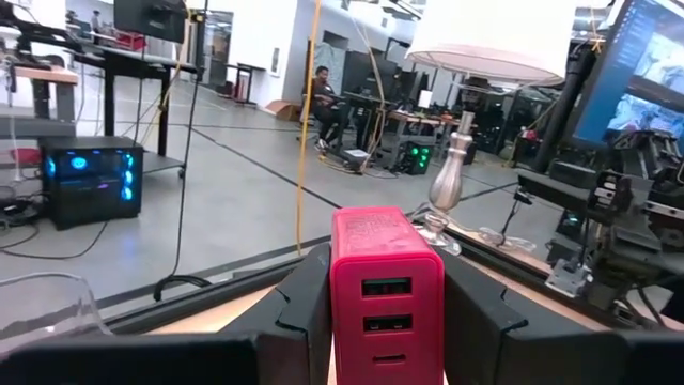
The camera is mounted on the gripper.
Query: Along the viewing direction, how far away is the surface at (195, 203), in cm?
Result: 261.3 cm
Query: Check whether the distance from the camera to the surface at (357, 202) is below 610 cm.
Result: yes
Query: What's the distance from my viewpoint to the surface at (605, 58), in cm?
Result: 88.8 cm
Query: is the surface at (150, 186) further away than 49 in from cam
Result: yes
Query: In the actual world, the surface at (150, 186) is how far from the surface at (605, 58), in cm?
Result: 286.5 cm
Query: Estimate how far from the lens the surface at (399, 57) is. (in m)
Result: 5.580 m
